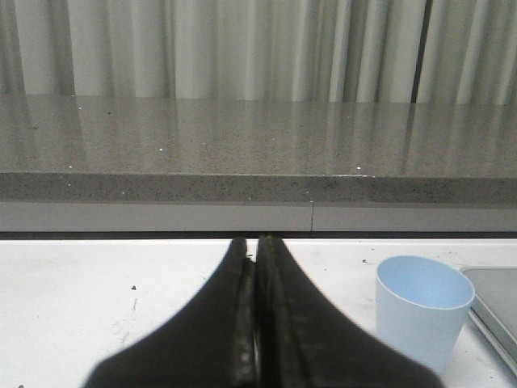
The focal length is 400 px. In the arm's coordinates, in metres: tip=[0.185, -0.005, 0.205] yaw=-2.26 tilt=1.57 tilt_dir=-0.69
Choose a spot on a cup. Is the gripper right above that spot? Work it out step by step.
Cup: pixel (424, 297)
Where the gripper would land: below the image
Offset right in the image ~ 0.159 m
Offset up in the image ~ 0.203 m
Image right, in the arm's axes = (cos(yaw), sin(yaw)) = (cos(-2.26), sin(-2.26)) = (-0.636, -0.772)
Image up, in the arm's axes = (-sin(yaw), cos(yaw)) = (0.772, -0.636)
Move = offset right * image right + offset up * image up = 0.159 * (-0.636, -0.772) + 0.203 * (0.772, -0.636) = (0.056, -0.252) m
Target = tip + move = (0.185, -0.005) + (0.056, -0.252) = (0.241, -0.257) m
Length of the move = sqrt(0.056**2 + (-0.252)**2) = 0.258 m
Lined up (within 0.02 m)? 0.258 >= 0.02, so no
